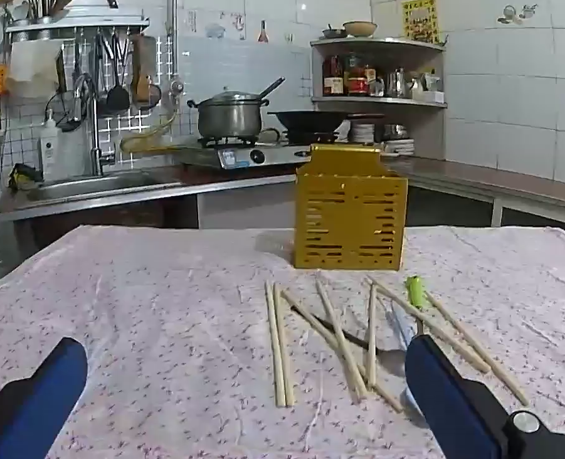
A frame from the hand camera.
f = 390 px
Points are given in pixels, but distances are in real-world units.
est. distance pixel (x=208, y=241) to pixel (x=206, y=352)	33.2 cm
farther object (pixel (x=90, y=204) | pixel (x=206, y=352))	pixel (x=90, y=204)
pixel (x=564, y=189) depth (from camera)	135.9 cm
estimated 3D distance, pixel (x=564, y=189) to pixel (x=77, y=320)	178.3 cm
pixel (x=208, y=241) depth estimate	64.4 cm
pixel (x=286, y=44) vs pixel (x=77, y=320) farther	pixel (x=286, y=44)
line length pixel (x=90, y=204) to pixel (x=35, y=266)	54.1 cm
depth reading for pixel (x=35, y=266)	46.6 cm
